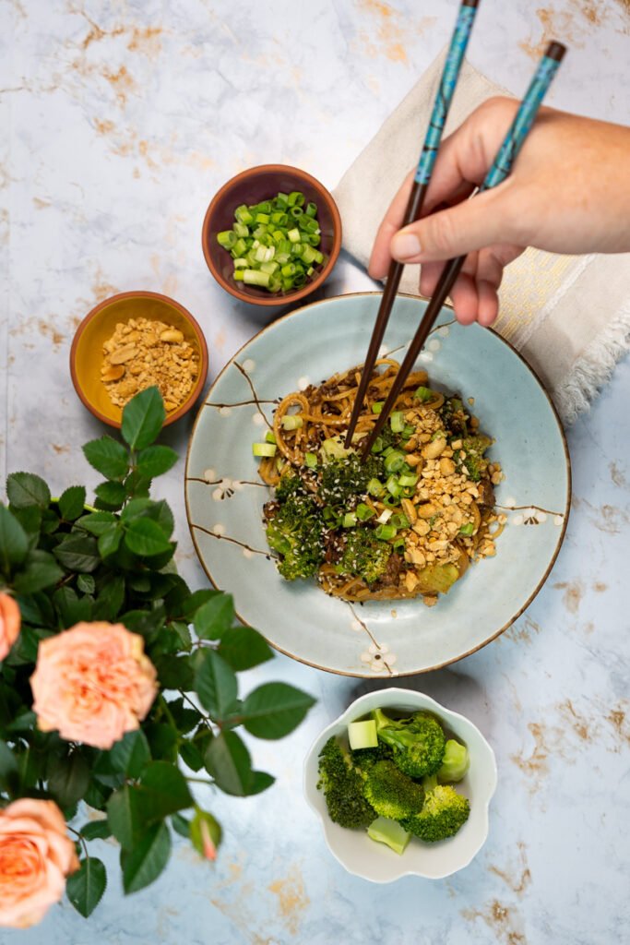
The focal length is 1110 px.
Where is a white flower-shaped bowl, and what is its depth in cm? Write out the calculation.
Location: (416, 851)
Opposite edges: (391, 880), (429, 698)
Size in pixels = sqrt((429 - 391)^2 + (880 - 698)^2) = 186 px
Real size ≈ 11.5 cm
Depth = focal length * real size / size in pixels = 1110 * 11.5 / 186 = 68.6 cm
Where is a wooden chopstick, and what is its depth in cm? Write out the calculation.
Location: (490, 181)
Opposite edges: (365, 456), (558, 44)
Size in pixels = sqrt((558 - 365)^2 + (456 - 44)^2) = 455 px
Real size ≈ 21.5 cm
Depth = focal length * real size / size in pixels = 1110 * 21.5 / 455 = 52.5 cm
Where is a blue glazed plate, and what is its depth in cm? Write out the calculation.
Location: (375, 621)
Opposite edges: (191, 445), (562, 536)
Size in pixels = sqrt((562 - 191)^2 + (536 - 445)^2) = 382 px
Real size ≈ 24.3 cm
Depth = focal length * real size / size in pixels = 1110 * 24.3 / 382 = 70.6 cm
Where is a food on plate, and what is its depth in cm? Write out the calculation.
Location: (380, 493)
Opposite edges: (253, 450), (503, 526)
Size in pixels = sqrt((503 - 253)^2 + (526 - 450)^2) = 261 px
Real size ≈ 16.5 cm
Depth = focal length * real size / size in pixels = 1110 * 16.5 / 261 = 70.2 cm
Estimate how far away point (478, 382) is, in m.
0.712
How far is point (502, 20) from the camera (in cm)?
74.5
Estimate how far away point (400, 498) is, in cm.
70.6
